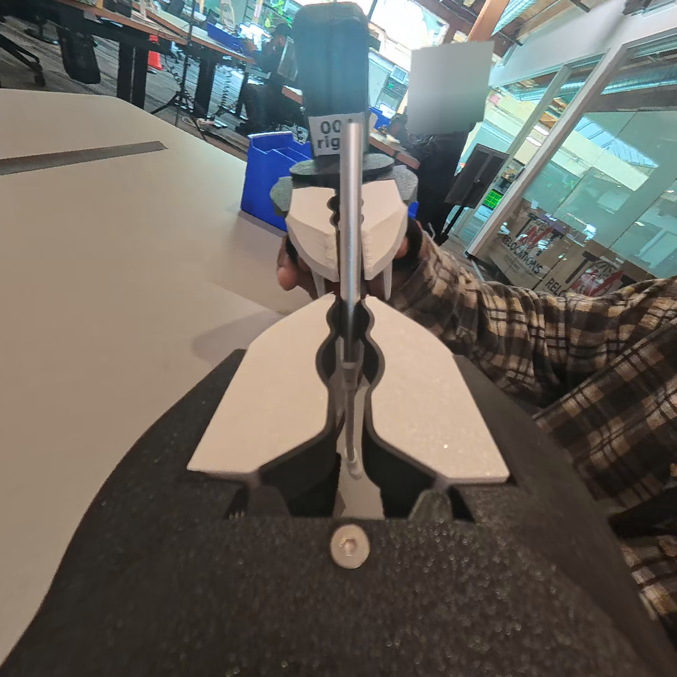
1. What's the depth to the table at 93,272? Tell me briefly.
0.275 m from the camera.
2. What's the depth to pixel 155,241? Tell me briefly.
0.341 m from the camera.
3. What's the depth to pixel 645,220? Tell me briefly.
2.264 m from the camera.
4. What's the depth to pixel 44,500? Tell me briefly.
0.160 m from the camera.
5. What's the depth to pixel 96,377? Tell me briefly.
0.211 m from the camera.
6. What's the depth to pixel 1,260? Tell me briefly.
0.247 m from the camera.
7. How far would I have to move to get from pixel 44,500 to the table at 93,272 in a straight line? Answer in a sentence.
It's about 0.186 m.
8. So how far away from us is pixel 651,310 in this picture? Answer in a sentence.
Pixel 651,310 sits about 0.336 m away.
